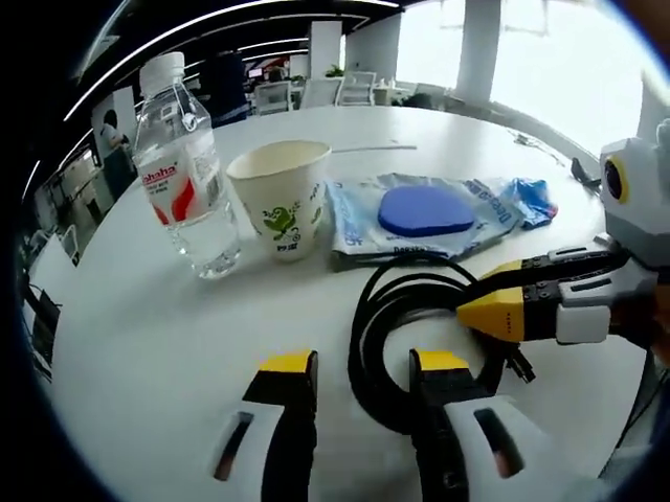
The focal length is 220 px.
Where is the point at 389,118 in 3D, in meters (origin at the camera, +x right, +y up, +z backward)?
(0.108, 0.439, -0.593)

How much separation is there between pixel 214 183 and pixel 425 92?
3003mm

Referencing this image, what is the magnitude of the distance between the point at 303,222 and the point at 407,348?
0.366ft

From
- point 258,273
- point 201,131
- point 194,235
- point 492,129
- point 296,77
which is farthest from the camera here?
point 296,77

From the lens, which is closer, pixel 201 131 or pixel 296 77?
pixel 201 131

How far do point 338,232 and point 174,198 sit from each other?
12.3 cm

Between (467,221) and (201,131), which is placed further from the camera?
(467,221)

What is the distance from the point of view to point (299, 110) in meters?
0.712

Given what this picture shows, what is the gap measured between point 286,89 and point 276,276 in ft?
9.804

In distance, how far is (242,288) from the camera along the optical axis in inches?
6.19

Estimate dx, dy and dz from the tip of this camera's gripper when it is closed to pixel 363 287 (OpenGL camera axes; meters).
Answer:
(0.009, 0.029, -0.038)

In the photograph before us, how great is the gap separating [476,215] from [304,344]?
0.716 ft

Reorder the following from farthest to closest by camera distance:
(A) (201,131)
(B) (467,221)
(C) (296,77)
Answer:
(C) (296,77)
(B) (467,221)
(A) (201,131)

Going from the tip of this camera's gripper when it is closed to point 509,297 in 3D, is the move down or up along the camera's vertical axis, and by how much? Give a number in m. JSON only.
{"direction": "up", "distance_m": 0.029}

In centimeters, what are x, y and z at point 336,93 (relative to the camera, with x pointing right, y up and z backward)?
(-18.0, 153.8, -165.1)

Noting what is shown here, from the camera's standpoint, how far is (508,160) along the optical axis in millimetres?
433

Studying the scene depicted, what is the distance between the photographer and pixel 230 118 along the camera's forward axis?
1.381 meters

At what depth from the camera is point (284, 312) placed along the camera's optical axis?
145 mm

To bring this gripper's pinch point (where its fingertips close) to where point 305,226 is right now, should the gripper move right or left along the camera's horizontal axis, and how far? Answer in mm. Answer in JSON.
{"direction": "left", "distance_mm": 34}

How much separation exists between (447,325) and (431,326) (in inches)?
0.47

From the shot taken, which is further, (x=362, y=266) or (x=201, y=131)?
(x=362, y=266)

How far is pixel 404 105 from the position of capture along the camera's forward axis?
81.87 inches

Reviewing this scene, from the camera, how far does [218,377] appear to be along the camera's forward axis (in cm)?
10.8

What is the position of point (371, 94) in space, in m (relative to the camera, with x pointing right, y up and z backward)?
(0.217, 2.309, -2.506)

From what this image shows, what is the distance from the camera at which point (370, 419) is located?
0.099 m

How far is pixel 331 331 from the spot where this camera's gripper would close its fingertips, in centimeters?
1.9

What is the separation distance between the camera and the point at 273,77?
3410 mm
